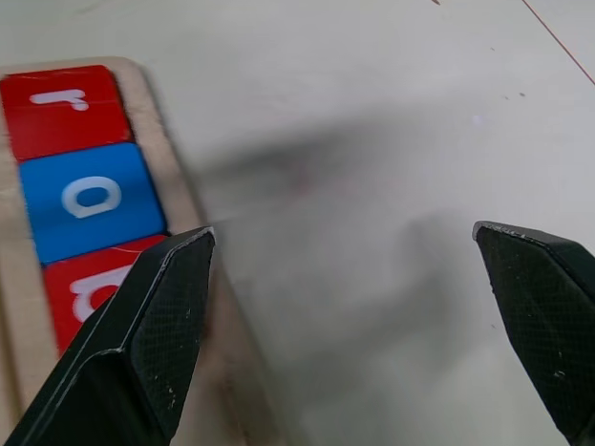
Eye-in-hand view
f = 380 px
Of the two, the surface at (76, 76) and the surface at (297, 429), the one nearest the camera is the surface at (297, 429).
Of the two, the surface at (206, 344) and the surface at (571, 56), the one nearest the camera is the surface at (206, 344).
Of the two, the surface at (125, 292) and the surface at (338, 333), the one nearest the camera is the surface at (125, 292).
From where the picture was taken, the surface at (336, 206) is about five inches away.
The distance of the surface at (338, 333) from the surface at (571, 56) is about eight inches.
